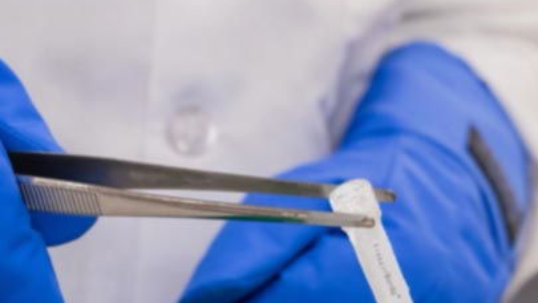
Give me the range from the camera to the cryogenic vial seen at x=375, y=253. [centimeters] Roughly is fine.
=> 74
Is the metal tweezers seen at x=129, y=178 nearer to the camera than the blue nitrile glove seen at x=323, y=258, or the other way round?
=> metal tweezers
